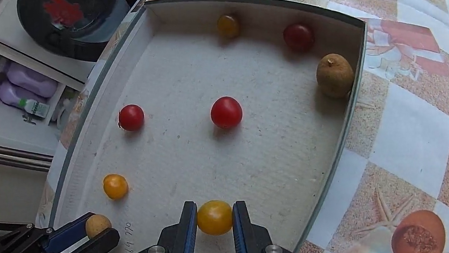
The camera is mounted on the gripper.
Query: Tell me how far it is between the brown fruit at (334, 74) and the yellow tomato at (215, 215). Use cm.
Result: 10.9 cm
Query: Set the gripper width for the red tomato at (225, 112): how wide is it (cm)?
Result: 2.1 cm
